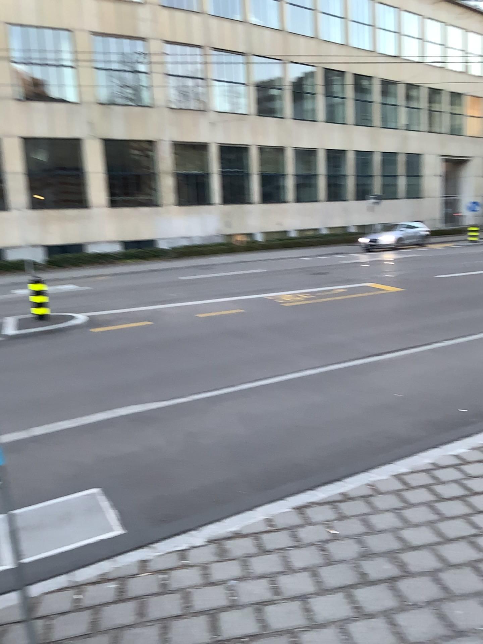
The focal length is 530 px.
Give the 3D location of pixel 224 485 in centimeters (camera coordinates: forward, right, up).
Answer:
(344, -11, -110)

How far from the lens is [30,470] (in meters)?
3.90

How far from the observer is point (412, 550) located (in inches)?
101

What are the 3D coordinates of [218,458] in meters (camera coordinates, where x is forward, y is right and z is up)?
(3.89, -0.16, -1.04)

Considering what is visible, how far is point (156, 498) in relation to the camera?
335 cm

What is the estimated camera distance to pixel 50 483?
3.68 m

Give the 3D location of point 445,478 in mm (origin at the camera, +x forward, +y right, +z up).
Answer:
(3266, 1253, -997)

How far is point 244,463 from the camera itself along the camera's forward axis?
3.77m

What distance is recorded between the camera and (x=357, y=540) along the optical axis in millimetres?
2705

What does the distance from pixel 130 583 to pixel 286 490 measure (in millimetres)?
1135

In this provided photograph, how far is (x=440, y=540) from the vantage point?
2619 millimetres

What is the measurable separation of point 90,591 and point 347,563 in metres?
1.21

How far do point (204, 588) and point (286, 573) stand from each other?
390 mm

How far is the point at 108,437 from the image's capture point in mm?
4477

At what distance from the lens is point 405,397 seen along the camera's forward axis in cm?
483
